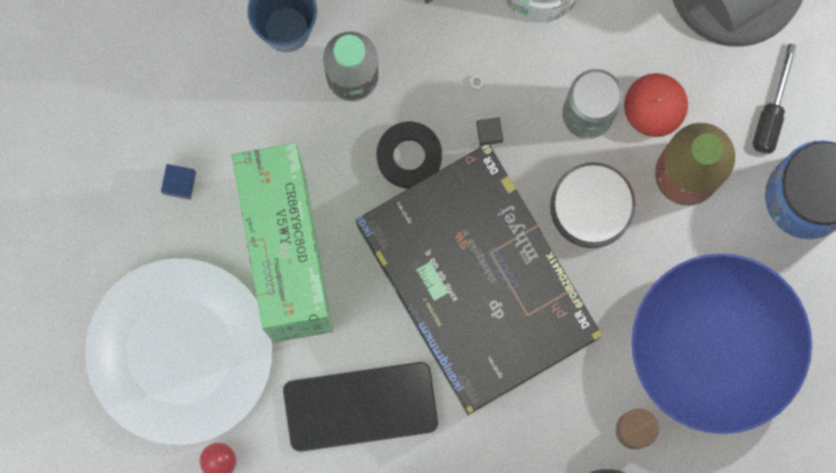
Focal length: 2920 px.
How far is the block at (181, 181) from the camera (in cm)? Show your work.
Physical size ~ 3.2 cm
Endpoints: (163, 178), (194, 184)
Apparent size = sqrt((194 - 163)**2 + (184 - 178)**2) = 32 px
Distance from the camera = focal length * physical size / apparent size = 2920 * 3.2 / 32 = 292.0 cm
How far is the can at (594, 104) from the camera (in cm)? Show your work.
Physical size ~ 5.2 cm
Endpoints: (567, 91), (615, 115)
Apparent size = sqrt((615 - 567)**2 + (115 - 91)**2) = 54 px
Distance from the camera = focal length * physical size / apparent size = 2920 * 5.2 / 54 = 281.2 cm
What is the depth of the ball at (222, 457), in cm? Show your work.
Physical size ~ 3.6 cm
Endpoints: (199, 457), (236, 457)
Apparent size = 236 - 199 = 37 px
Distance from the camera = focal length * physical size / apparent size = 2920 * 3.6 / 37 = 284.1 cm
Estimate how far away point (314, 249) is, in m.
2.736
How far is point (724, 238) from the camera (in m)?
2.972
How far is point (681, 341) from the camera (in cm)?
295.8
